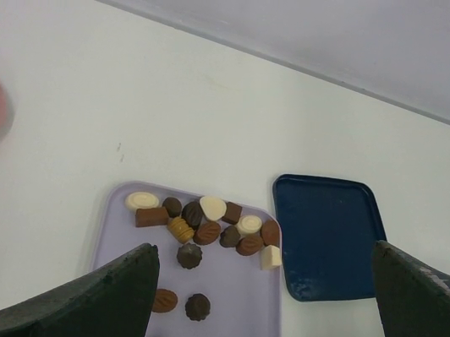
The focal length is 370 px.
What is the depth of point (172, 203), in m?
0.44
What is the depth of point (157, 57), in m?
0.54
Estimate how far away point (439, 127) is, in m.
0.80
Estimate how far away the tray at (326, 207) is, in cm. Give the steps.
Actual span ~ 18.9 cm
Edges: (327, 177), (334, 300)
Span in pixels = sqrt((334 - 327)**2 + (300 - 177)**2) = 123 px
Distance = focal length * actual span / span in pixels = 370 * 18.9 / 123 = 56.9 cm
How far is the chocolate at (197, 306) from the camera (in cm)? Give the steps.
Actual span ~ 2.9 cm
Edges: (197, 293), (197, 320)
Span in pixels = 320 - 293 = 27 px
Distance = focal length * actual span / span in pixels = 370 * 2.9 / 27 = 39.7 cm
